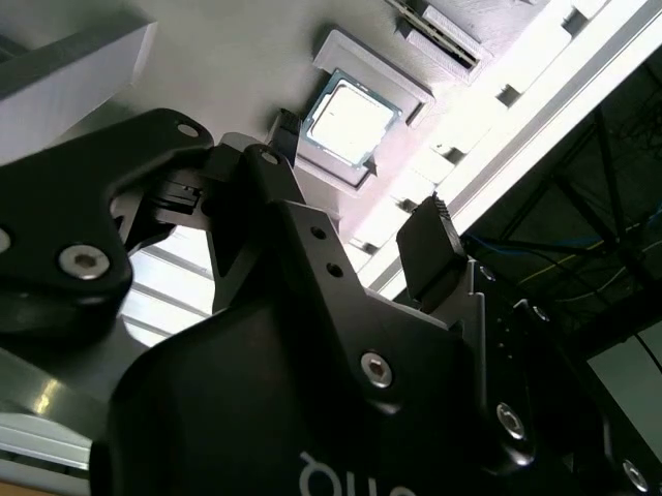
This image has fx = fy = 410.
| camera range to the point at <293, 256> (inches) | 3.3 |
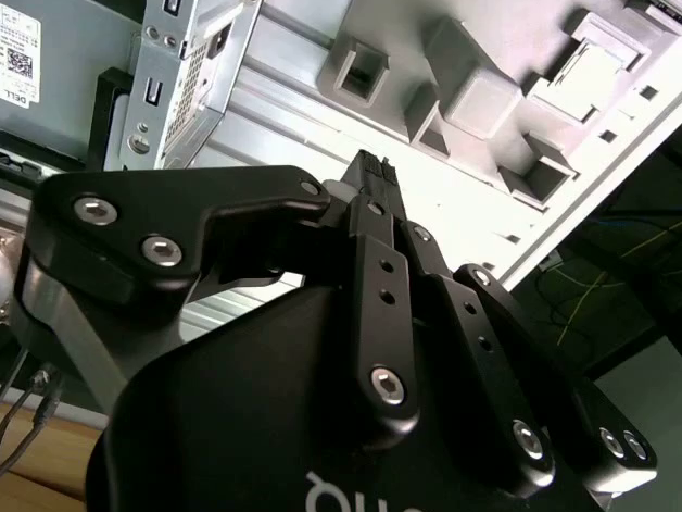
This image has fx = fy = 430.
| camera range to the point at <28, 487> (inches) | 43.4 |
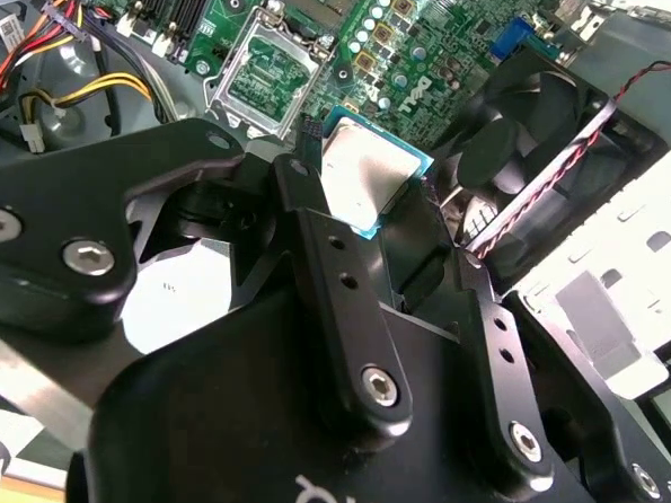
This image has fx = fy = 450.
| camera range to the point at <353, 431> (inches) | 2.5 |
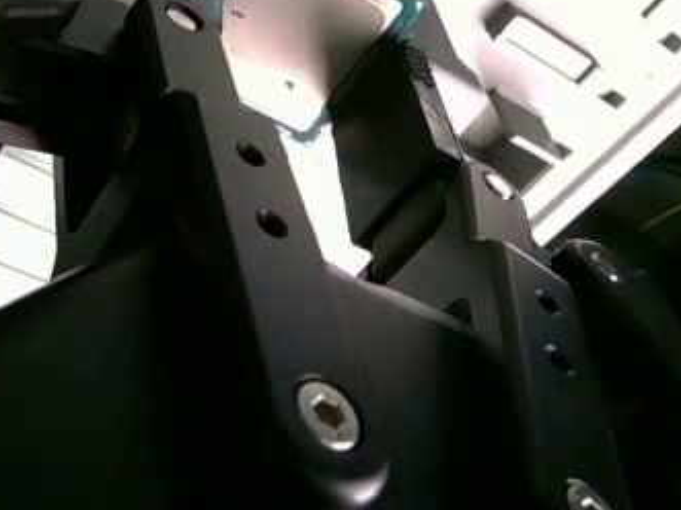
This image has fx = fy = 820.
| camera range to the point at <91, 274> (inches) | 3.0 |
